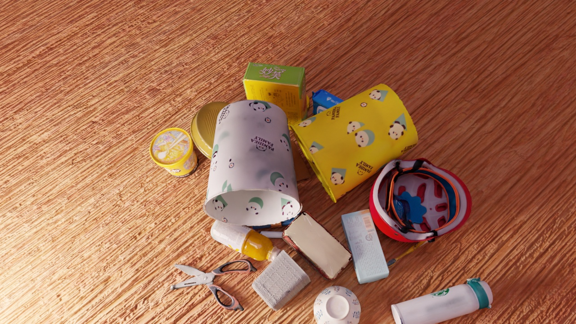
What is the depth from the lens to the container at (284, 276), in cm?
99.9
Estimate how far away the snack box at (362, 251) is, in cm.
103.7
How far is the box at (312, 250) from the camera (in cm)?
101.7
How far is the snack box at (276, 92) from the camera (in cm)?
116.6
